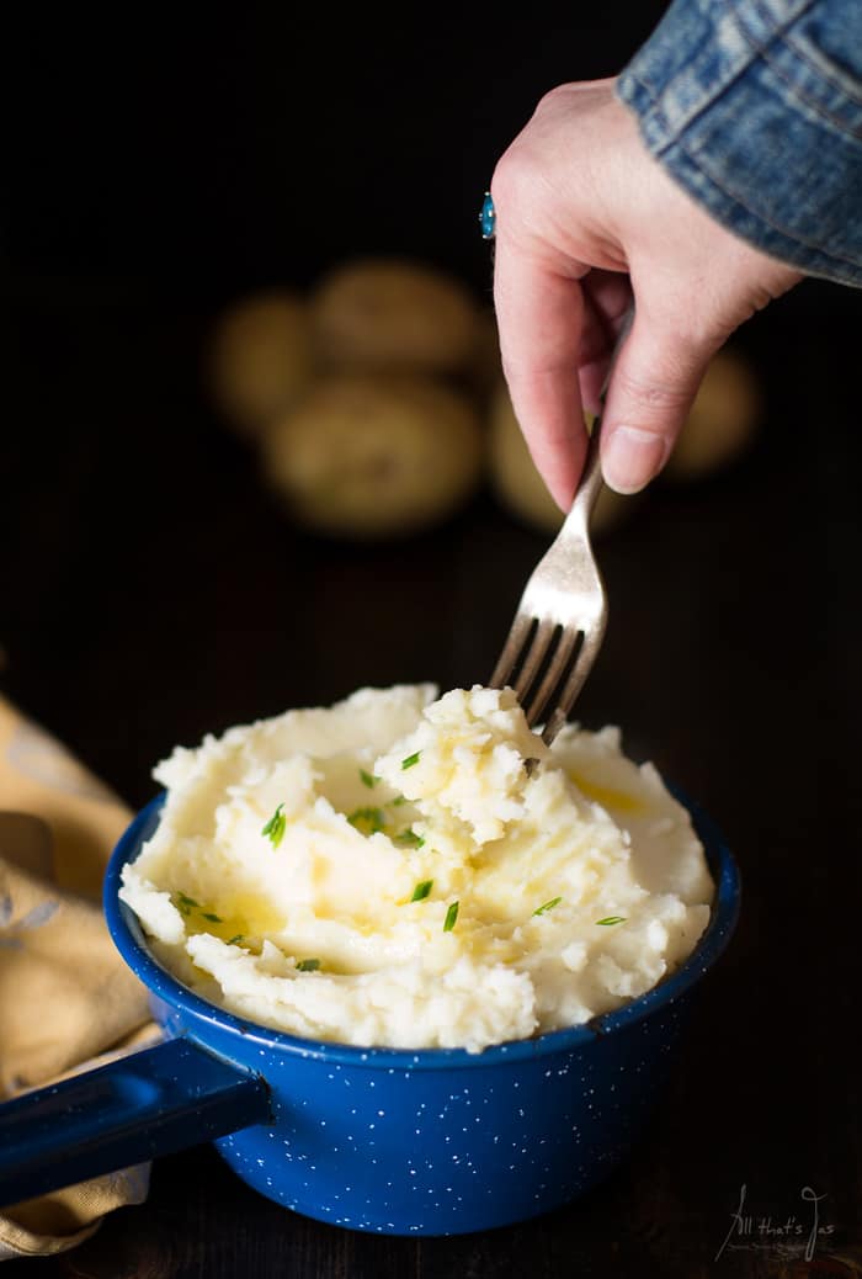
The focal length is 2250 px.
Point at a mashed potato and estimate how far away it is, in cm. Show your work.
Position in the image: (418, 874)
Opposite edges: (126, 869), (708, 879)
Apparent size = √((708 − 126)² + (879 − 869)²) = 582 px
True size ≈ 12.8 cm
Distance = focal length × true size ÷ apparent size = 2250 × 12.8 ÷ 582 = 49.5 cm
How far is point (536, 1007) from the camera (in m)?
0.47
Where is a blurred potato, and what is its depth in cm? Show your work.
Position in the image: (373, 456)
Opposite edges: (264, 466), (482, 442)
Apparent size = √((482 − 264)² + (466 − 442)²) = 219 px
True size ≈ 8.7 cm
Distance = focal length × true size ÷ apparent size = 2250 × 8.7 ÷ 219 = 89.4 cm
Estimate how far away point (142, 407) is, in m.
1.05
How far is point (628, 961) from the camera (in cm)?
48.3
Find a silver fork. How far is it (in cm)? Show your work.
Position in the image: (559, 615)
Opposite edges: (533, 726), (600, 422)
Apparent size = √((600 − 533)² + (726 − 422)²) = 311 px
True size ≈ 7.5 cm
Distance = focal length × true size ÷ apparent size = 2250 × 7.5 ÷ 311 = 54.3 cm
